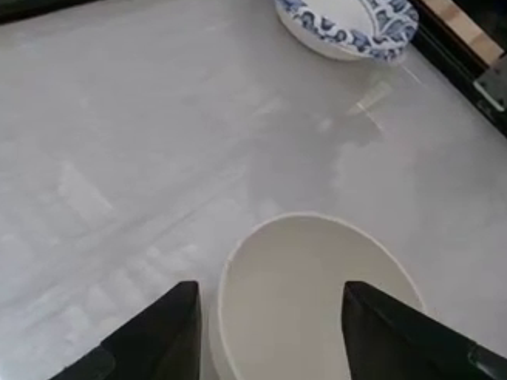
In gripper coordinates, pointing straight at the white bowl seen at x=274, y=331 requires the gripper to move down.
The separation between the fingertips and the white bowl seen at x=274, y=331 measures 273 millimeters.
